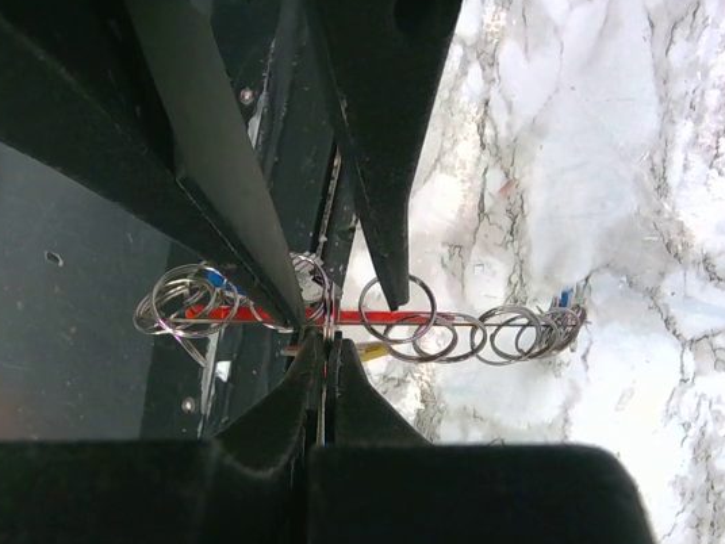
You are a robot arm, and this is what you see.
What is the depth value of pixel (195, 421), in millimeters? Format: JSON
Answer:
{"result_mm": 409}
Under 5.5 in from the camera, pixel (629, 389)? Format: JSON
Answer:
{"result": false}
